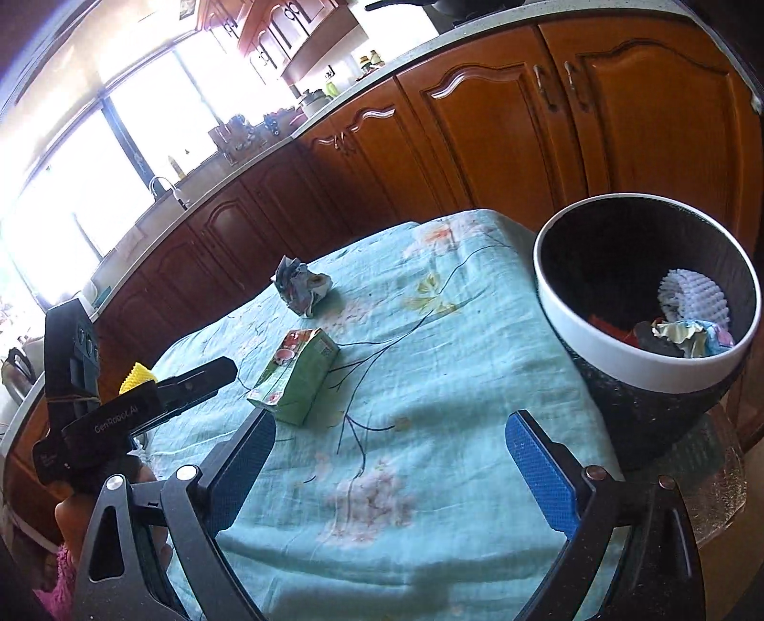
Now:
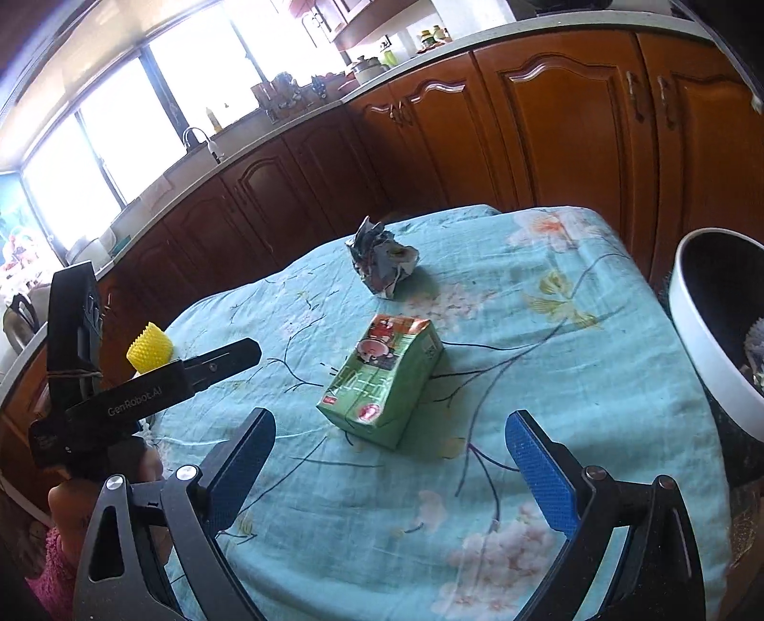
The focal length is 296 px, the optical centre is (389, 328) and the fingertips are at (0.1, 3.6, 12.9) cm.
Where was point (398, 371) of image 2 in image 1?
[295, 367]
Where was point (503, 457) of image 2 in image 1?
[366, 421]
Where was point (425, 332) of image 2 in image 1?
[317, 338]
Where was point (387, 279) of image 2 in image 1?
[306, 302]
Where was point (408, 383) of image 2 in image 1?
[305, 376]
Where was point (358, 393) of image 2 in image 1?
[271, 386]
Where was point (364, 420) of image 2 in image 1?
[272, 403]
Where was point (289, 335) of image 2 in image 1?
[242, 357]
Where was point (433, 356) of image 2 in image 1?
[329, 355]
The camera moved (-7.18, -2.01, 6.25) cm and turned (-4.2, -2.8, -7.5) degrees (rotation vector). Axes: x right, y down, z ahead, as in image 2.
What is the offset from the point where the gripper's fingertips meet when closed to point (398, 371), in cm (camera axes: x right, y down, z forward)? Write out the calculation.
In image 1: (295, 367)
Lens distortion: small
Without the rotation = (295, 367) rotated by (4.2, 2.8, 7.5) degrees = (308, 333)
Shift in x = 308 - 398 = -90 px
Pixels from centre = 308 - 389 = -81 px
Depth = (focal length * move right - pixels from centre * move ahead) / shift = (296 * (-7.18) - (-81) * 6.25) / (-90) = (-2125.28 - (-506.25)) / (-90) = -1619.03 / (-90) = 18.0 cm
Right of the camera = (x - centre x) * depth / focal length = (398 - 389) * 18.0 / 296 = 0.5 cm
Down from the camera = (y - centre y) * depth / focal length = (371 - 328) * 18.0 / 296 = 2.6 cm
Offset = (right, down, depth) - fingertips = (0.5, 2.6, 18.0) - (0.1, 3.6, 12.9) = (0.4, -1.0, 5.1) cm
Would the fingertips close on that exact spot? no
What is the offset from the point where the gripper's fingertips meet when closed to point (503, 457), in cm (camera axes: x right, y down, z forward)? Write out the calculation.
In image 1: (366, 421)
Lens distortion: too large to triangulate
Depth: about 13.6 cm
Right of the camera: about 6.0 cm
Down from the camera: about 6.8 cm
Offset = (right, down, depth) - fingertips = (6.0, 6.8, 13.6) - (0.1, 3.6, 12.9) = (5.9, 3.2, 0.7) cm
Would the fingertips close on that exact spot? no
